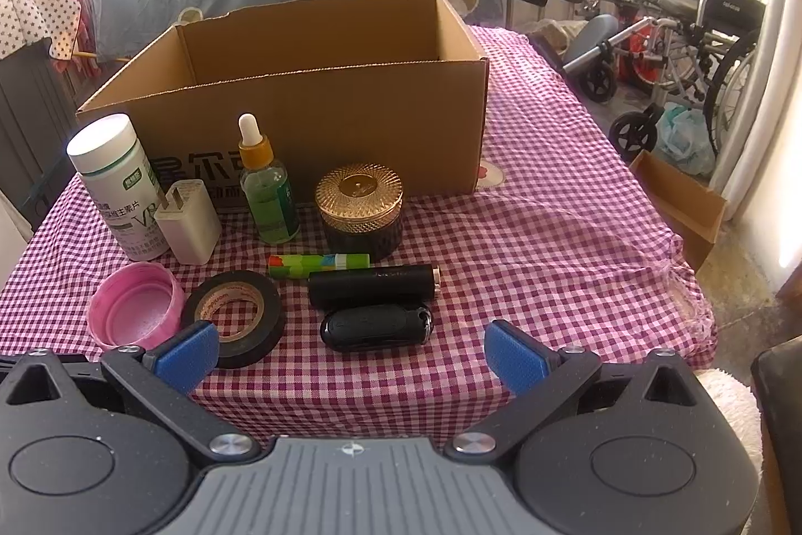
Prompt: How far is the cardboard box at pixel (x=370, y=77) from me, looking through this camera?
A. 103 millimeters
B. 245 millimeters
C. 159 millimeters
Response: B

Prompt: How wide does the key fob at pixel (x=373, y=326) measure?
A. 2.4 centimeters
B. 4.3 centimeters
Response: A

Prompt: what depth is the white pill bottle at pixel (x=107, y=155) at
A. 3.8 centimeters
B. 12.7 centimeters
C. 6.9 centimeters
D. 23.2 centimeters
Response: D

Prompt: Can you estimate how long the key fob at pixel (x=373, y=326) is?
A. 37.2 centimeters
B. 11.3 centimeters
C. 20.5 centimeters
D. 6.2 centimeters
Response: D

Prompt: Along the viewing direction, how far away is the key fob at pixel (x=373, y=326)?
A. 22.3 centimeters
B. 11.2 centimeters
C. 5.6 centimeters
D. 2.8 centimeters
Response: A

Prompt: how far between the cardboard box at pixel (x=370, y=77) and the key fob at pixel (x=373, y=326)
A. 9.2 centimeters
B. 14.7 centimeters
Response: B

